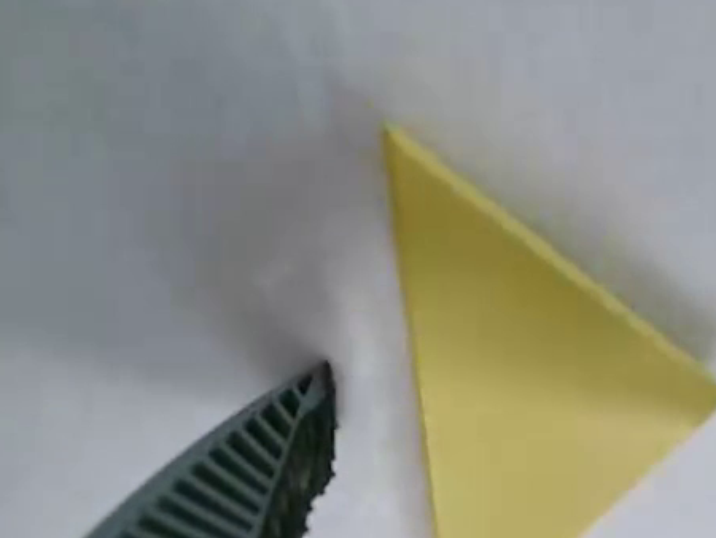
The image puts the yellow triangle at <533, 374> at a depth of 119 mm.
The direct distance between the spot at <279, 323> and the yellow triangle at <533, 374> works out to 43 mm.
The estimated depth of the spot at <279, 323> from the camera is 117 mm.
The spot at <632, 85> is at a depth of 103 mm.
The depth of the spot at <274, 179> is 107 mm.
The estimated depth of the spot at <602, 311> from the camera is 115 mm.
